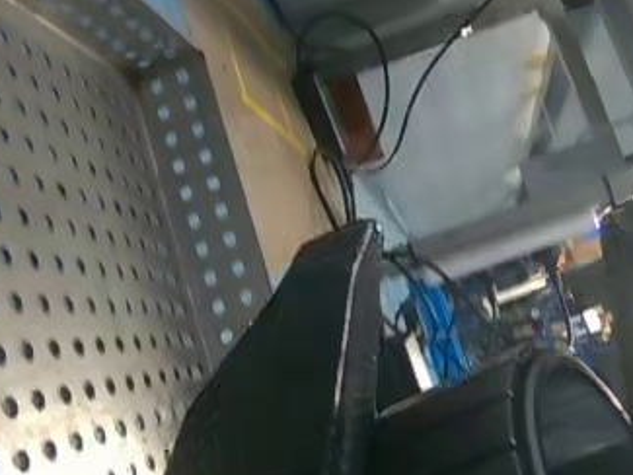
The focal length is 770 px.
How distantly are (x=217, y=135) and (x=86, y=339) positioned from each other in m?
0.147

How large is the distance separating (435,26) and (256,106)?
1.486ft

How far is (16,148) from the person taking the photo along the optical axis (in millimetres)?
266

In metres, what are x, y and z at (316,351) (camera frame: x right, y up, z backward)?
(0.000, -0.010, -0.071)

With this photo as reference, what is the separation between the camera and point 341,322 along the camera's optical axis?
0.241 feet

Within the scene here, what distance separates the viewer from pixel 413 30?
103.5 cm

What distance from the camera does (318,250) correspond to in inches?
3.42

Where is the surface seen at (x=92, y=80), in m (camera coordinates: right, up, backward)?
(-0.099, 0.070, -0.347)

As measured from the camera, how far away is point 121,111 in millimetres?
369

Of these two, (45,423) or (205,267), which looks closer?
(45,423)

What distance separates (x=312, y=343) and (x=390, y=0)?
98.1 cm

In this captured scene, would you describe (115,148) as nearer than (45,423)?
No

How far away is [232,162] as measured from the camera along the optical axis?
0.386 metres

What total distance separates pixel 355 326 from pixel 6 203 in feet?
0.667

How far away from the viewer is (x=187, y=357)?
1.153 ft

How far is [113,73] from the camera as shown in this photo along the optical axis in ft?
1.240

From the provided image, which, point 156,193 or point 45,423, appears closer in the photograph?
point 45,423

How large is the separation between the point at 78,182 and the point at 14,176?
0.139ft

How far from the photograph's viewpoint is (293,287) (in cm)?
8.0

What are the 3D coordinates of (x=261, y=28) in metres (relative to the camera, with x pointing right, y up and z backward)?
(-0.059, 0.230, -0.833)

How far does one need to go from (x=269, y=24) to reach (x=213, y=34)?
0.942ft
